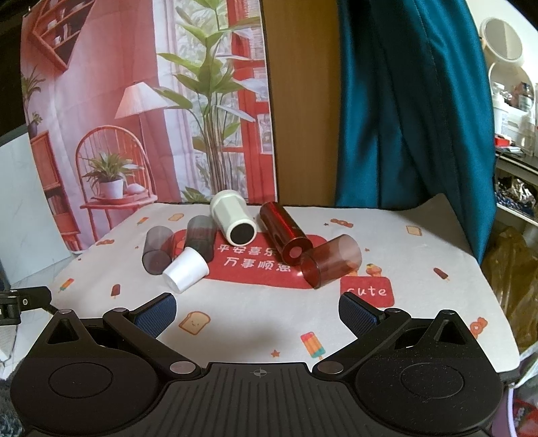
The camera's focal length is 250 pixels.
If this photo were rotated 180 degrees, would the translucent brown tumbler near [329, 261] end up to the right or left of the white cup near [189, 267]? left
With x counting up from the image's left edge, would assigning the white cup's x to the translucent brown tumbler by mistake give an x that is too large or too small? too small
